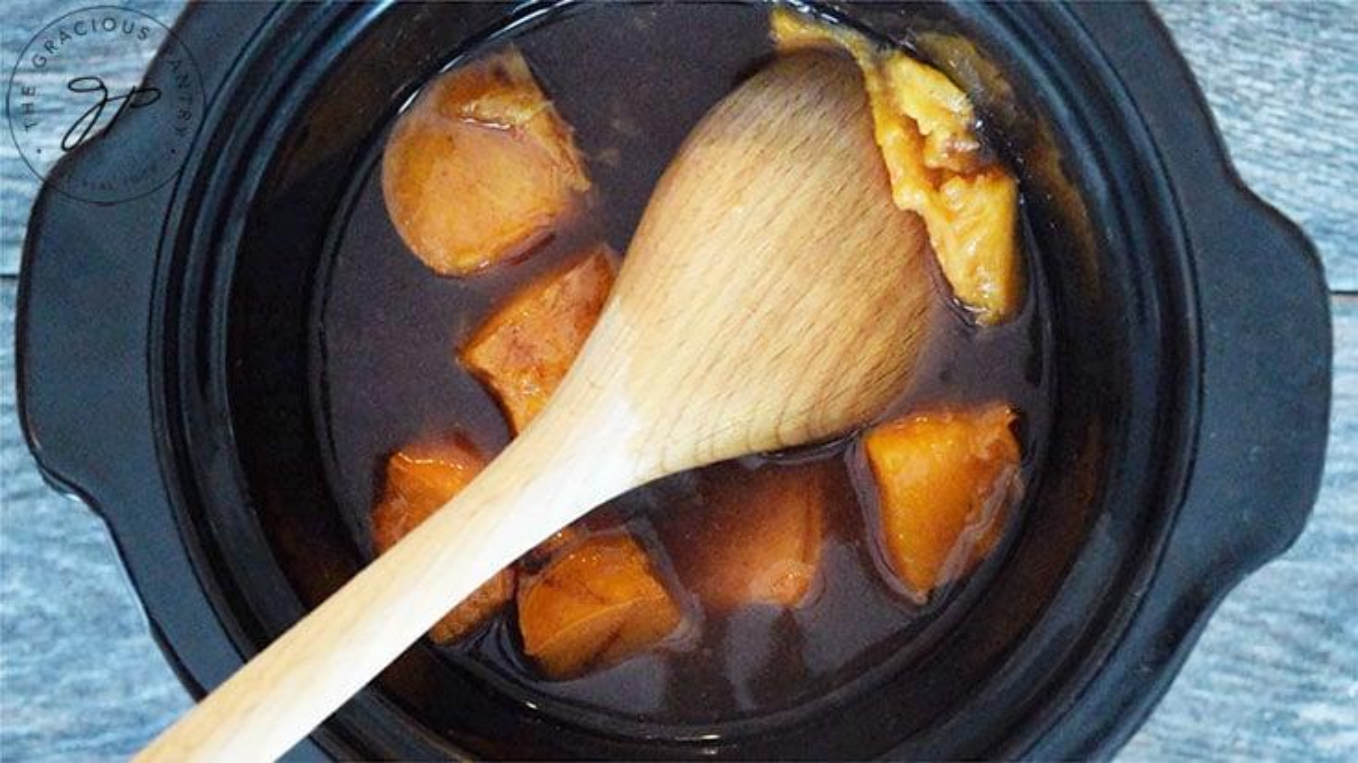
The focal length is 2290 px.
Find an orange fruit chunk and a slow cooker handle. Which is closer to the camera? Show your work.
Orange fruit chunk: at (481, 167), depth ≈ 52.5 cm
Slow cooker handle: at (89, 344), depth ≈ 46.1 cm
Depths: 46.1 < 52.5
Answer: slow cooker handle
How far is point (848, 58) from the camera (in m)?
0.524
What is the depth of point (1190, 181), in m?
0.459
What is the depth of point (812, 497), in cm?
52.6
